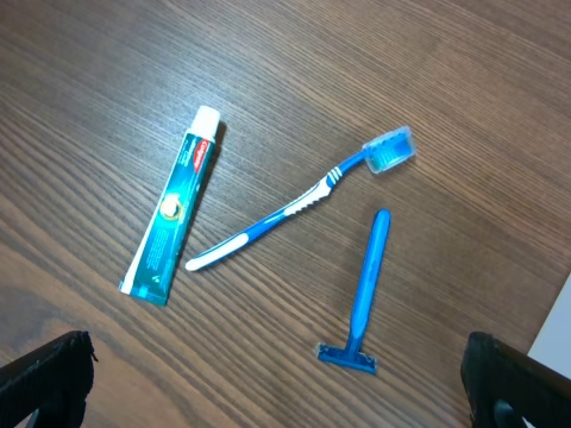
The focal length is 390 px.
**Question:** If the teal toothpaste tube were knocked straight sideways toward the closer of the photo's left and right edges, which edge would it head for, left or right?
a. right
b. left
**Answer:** b. left

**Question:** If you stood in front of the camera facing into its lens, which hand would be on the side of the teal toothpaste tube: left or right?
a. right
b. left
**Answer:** a. right

